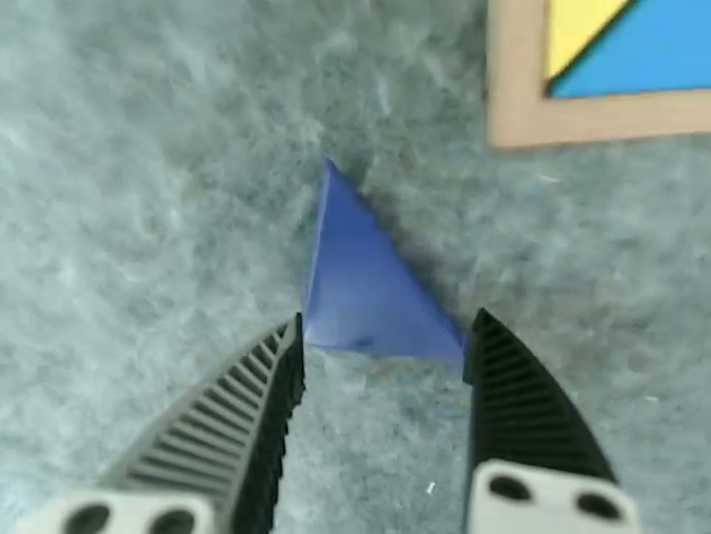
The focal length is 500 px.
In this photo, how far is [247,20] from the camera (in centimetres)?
10.6

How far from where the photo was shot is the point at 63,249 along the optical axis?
12.9 centimetres

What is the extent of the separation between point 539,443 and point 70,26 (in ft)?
0.404

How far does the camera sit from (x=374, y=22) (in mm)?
106

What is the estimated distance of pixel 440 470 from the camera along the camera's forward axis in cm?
15.5

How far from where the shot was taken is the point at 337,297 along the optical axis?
0.411ft

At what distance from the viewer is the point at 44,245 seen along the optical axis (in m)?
0.129

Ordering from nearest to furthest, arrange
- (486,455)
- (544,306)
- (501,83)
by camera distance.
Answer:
(486,455) < (501,83) < (544,306)

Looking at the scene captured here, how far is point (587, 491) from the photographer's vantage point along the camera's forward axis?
7.2cm

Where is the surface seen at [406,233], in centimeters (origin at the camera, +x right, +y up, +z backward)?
(1.5, 0.7, -12.5)

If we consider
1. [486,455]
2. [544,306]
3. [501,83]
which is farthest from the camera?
[544,306]

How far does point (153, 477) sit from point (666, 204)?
12.4 cm

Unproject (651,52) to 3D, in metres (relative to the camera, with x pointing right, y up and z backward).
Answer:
(0.062, 0.042, -0.101)

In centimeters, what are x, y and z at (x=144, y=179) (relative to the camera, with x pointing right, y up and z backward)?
(-4.7, 1.9, -12.0)

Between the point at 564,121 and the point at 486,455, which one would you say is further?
the point at 564,121

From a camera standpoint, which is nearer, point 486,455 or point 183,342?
point 486,455

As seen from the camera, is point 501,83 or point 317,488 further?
point 317,488

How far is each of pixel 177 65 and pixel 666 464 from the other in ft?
0.593

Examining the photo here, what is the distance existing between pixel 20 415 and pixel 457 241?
0.136 meters

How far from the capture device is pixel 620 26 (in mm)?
99

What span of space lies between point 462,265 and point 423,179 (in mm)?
25

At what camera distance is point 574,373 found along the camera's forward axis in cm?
14.4
